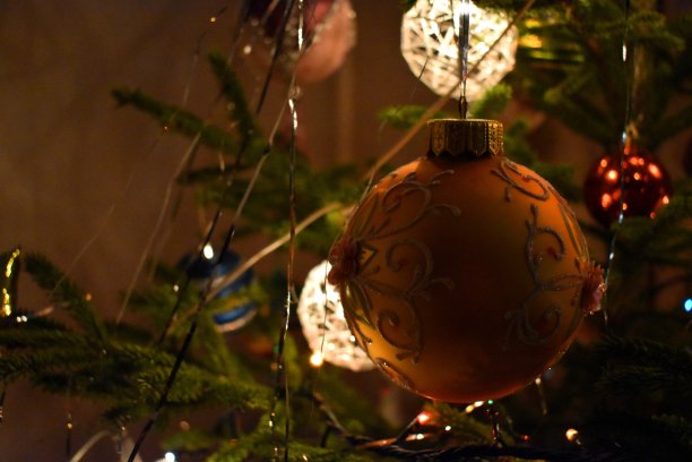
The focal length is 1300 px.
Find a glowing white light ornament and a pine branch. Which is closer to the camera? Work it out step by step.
Glowing white light ornament: pixel (328, 324), depth ≈ 52.6 cm
Pine branch: pixel (187, 123), depth ≈ 58.0 cm
Comparison: 52.6 < 58.0
Answer: glowing white light ornament
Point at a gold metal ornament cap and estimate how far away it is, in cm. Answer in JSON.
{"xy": [465, 137], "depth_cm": 42.5}
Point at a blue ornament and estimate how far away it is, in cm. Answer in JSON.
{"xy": [223, 270], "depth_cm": 68.4}
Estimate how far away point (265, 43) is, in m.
0.65
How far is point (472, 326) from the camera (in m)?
0.41
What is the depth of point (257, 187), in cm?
61.7
